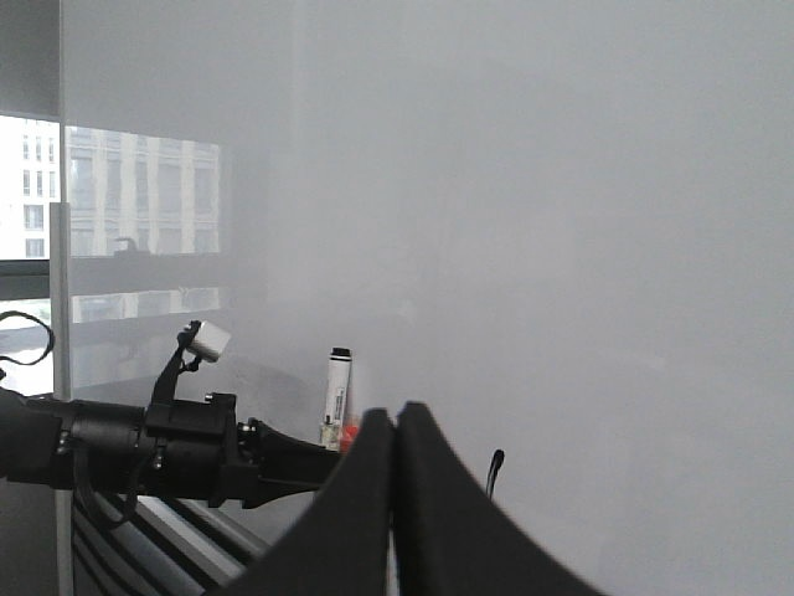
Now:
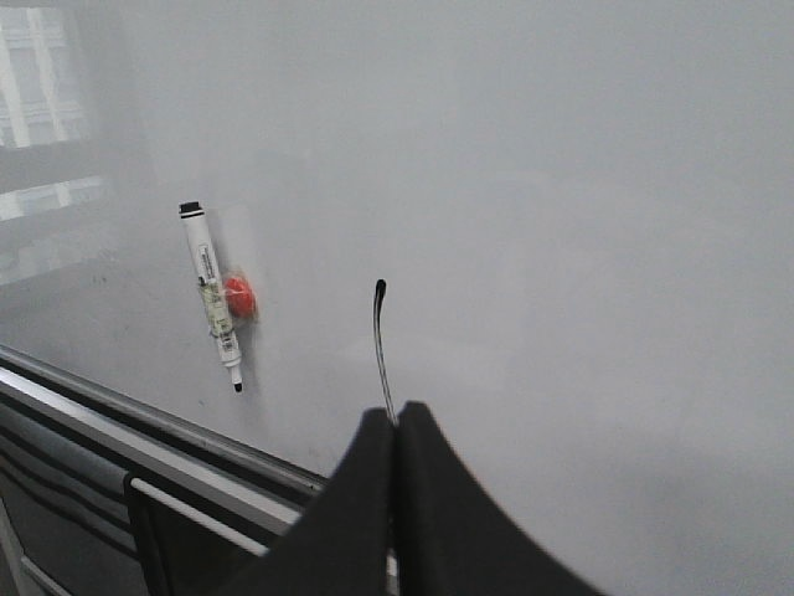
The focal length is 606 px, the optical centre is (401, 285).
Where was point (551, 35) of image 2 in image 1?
[696, 265]
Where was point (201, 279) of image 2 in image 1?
[328, 418]
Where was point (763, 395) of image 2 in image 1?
out of view
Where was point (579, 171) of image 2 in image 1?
[716, 389]
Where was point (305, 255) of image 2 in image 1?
hidden
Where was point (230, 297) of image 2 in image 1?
[343, 442]
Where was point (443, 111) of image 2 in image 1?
[583, 309]
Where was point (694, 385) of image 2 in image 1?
out of view
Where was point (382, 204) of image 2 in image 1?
[511, 380]
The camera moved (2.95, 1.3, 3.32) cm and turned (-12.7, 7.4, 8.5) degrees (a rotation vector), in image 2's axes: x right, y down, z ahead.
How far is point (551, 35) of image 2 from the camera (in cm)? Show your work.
In image 1: (696, 265)
Lens distortion: small
Without the rotation = (696, 265) rotated by (12.7, -7.4, -8.5) degrees = (598, 94)
Shift in y = 94 - 35 = 59 px
Pixels from centre = 94 - 285 = -191 px
Depth = (focal length · move down - pixels from centre · move ahead) / shift = (606 · 1.3 - (-191) · 3.32) / 59 = (787.8 - (-634.12)) / 59 = 1421.92 / 59 = 24.1 cm
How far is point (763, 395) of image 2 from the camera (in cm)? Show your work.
In image 1: out of view, so can't triangulate
Depth by eye ≈ 24.7 cm
